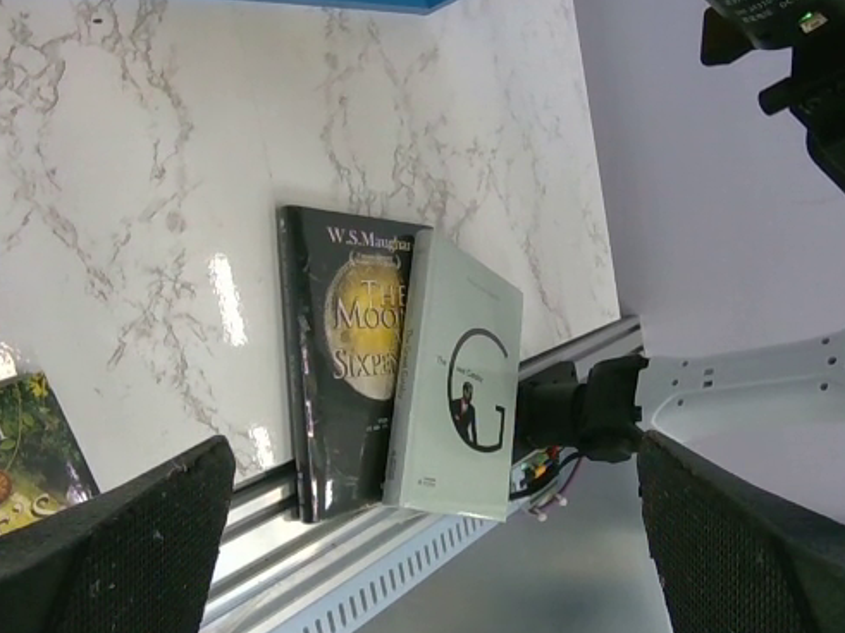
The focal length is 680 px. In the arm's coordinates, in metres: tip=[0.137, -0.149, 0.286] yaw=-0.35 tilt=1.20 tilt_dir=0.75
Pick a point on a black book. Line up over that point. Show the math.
Black book: pixel (343, 262)
Spot straight below the gripper: (18, 431)
Error right in the image ≈ 0.205 m
Error up in the image ≈ 0.118 m
Image right, in the arm's axes = (cos(yaw), sin(yaw)) = (cos(-0.35), sin(-0.35)) = (0.939, -0.343)
Image up, in the arm's axes = (-sin(yaw), cos(yaw)) = (0.343, 0.939)
Move = error right × image right + error up × image up = 0.205 × (0.939, -0.343) + 0.118 × (0.343, 0.939) = (0.233, 0.040) m
Goal = tip + move = (0.137, -0.149) + (0.233, 0.040) = (0.370, -0.109) m
Length of the move = √(0.233² + 0.040²) = 0.236 m
Lined up to begin with (within 0.02 m)? 0.236 ≥ 0.02, so no
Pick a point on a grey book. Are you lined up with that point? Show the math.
Grey book: pixel (450, 460)
Spot straight below the gripper: (18, 431)
Error right in the image ≈ 0.301 m
Error up in the image ≈ -0.026 m
Image right, in the arm's axes = (cos(yaw), sin(yaw)) = (cos(-0.35), sin(-0.35)) = (0.939, -0.343)
Image up, in the arm's axes = (-sin(yaw), cos(yaw)) = (0.343, 0.939)
Move = error right × image right + error up × image up = 0.301 × (0.939, -0.343) + (-0.026) × (0.343, 0.939) = (0.274, -0.128) m
Goal = tip + move = (0.137, -0.149) + (0.274, -0.128) = (0.411, -0.277) m
Length of the move = √(0.274² + (-0.128)²) = 0.302 m
Lined up (within 0.02 m)? 0.302 ≥ 0.02, so no
